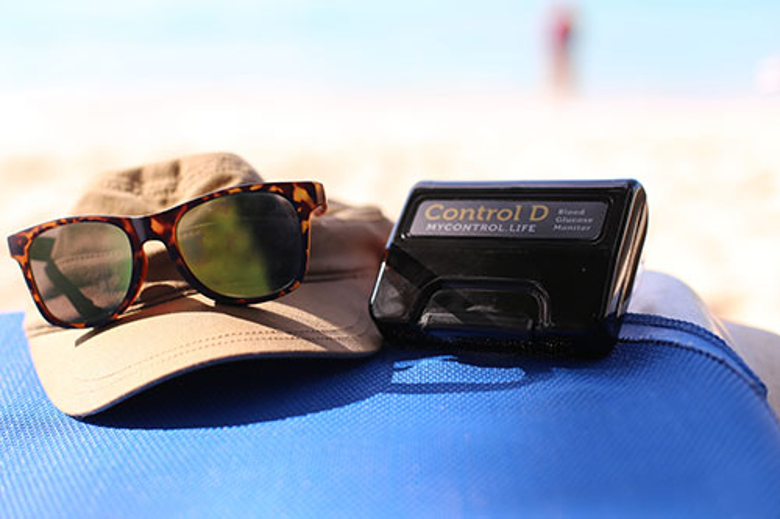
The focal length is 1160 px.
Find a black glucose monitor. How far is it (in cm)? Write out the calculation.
Position in the image: (514, 264)
Edge pixels: (376, 282), (641, 245)
Span in the image = √((641 − 376)² + (282 − 245)²) = 268 px
Real span ≈ 12.0 cm
Depth = focal length × real span ÷ span in the image = 1160 × 12.0 ÷ 268 = 51.9 cm
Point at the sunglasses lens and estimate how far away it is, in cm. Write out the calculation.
Position in the image: (242, 243)
Edge pixels: (177, 239), (301, 250)
Span in the image = √((301 − 177)² + (250 − 239)²) = 124 px
Real span ≈ 5.9 cm
Depth = focal length × real span ÷ span in the image = 1160 × 5.9 ÷ 124 = 55.2 cm
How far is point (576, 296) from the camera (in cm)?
49.7
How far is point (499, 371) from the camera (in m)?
0.502
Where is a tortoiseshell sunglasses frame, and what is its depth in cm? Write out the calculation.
Position in the image: (167, 236)
Edge pixels: (24, 273), (326, 208)
Span in the image = √((326 − 24)² + (273 − 208)²) = 309 px
Real span ≈ 14.5 cm
Depth = focal length × real span ÷ span in the image = 1160 × 14.5 ÷ 309 = 54.4 cm
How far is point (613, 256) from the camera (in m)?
0.502
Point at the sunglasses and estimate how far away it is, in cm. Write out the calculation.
Position in the image: (192, 239)
Edge pixels: (27, 276), (323, 211)
Span in the image = √((323 − 27)² + (276 − 211)²) = 303 px
Real span ≈ 14.3 cm
Depth = focal length × real span ÷ span in the image = 1160 × 14.3 ÷ 303 = 54.7 cm
